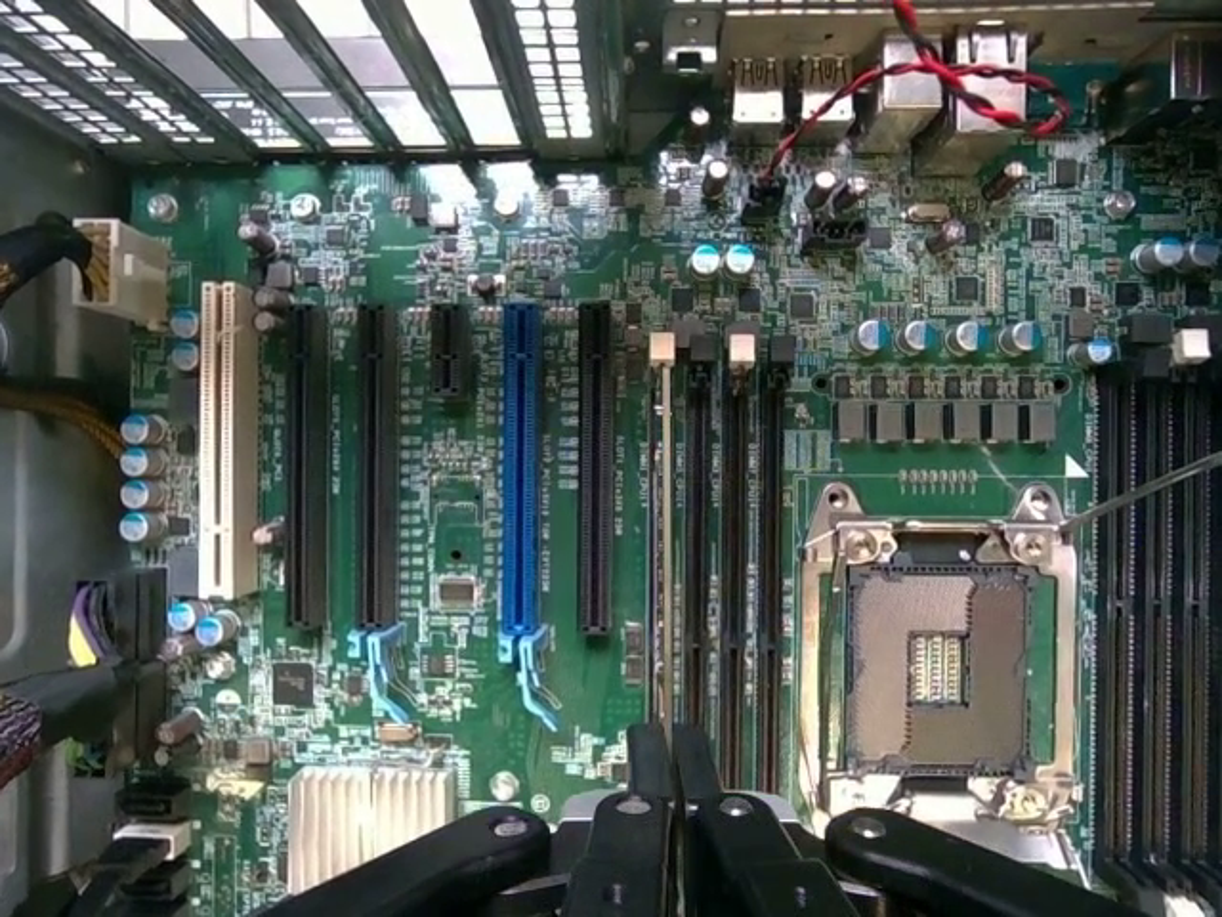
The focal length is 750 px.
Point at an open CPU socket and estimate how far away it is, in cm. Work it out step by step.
Position in the image: (936, 660)
Opposite edges: (802, 676), (1075, 676)
Size in pixels = 1075 - 802 = 273 px
Physical size ≈ 7.6 cm
Depth = focal length · physical size / size in pixels = 750 · 7.6 / 273 = 20.9 cm
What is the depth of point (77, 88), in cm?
17.4
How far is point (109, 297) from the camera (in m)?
0.19
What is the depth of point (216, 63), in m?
0.17
